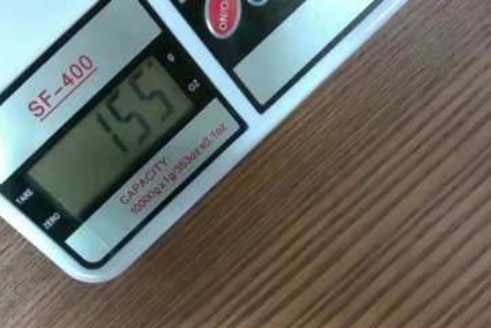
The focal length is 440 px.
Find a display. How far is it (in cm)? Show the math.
Pixel: (119, 131)
Opposite edges: (51, 195), (173, 80)
Size in the image = √((173 - 51)² + (195 - 80)²) = 168 px
Physical size ≈ 5.0 cm
Depth = focal length · physical size / size in the image = 440 · 5.0 / 168 = 13.1 cm
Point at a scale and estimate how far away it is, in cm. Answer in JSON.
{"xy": [89, 91], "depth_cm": 12.5}
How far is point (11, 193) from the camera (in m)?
0.127
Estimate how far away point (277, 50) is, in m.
0.134
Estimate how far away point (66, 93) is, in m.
0.124
